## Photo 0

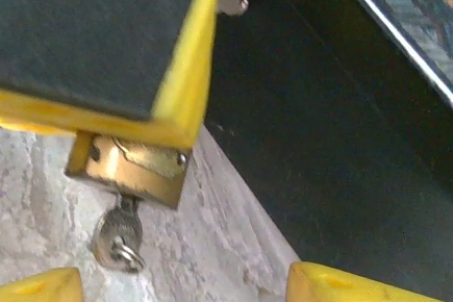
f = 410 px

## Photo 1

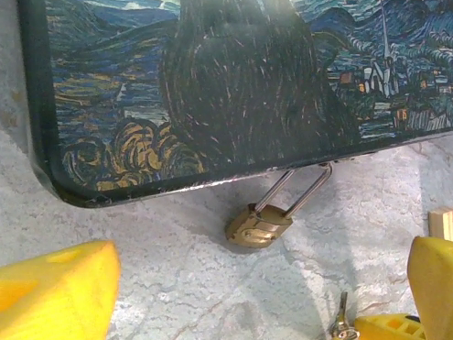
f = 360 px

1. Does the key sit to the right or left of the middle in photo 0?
left
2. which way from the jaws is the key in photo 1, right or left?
right
